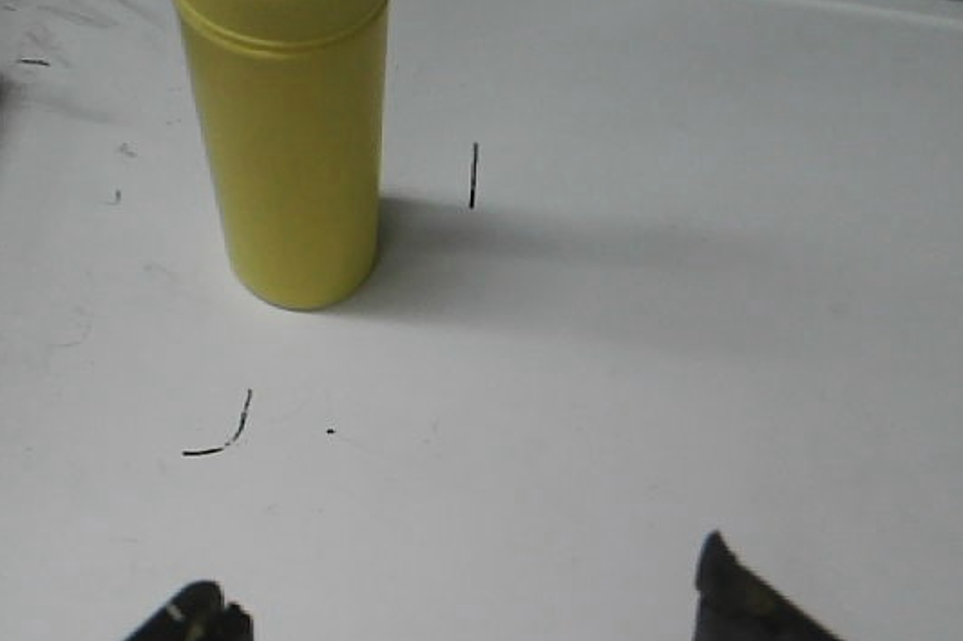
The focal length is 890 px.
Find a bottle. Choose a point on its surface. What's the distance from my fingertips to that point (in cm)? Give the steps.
Where the fingertips would meet: pixel (473, 639), depth ≈ 11.7 cm
Bottle: pixel (285, 55), depth ≈ 25.3 cm
Ahead = object depth - fingertip depth = 25.3 - 11.7 = 13.6 cm
Right of the fingertips ≈ -5.0 cm
Down from the fingertips ≈ -12.8 cm
Distance = √(ahead² + right² + down²) = √(13.6² + (-5.0)² + (-12.8)²) = 19.3 cm
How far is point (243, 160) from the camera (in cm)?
29.5
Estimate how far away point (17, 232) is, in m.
0.376
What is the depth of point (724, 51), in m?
0.470
